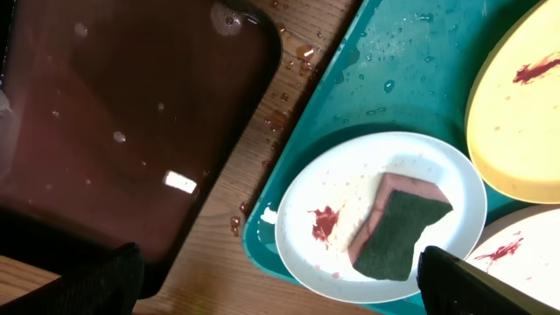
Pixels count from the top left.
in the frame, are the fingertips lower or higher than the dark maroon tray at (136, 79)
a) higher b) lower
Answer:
b
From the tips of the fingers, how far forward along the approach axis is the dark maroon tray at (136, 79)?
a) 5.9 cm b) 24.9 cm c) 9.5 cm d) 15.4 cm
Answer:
d
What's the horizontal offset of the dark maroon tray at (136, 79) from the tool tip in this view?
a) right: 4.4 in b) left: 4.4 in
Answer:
b
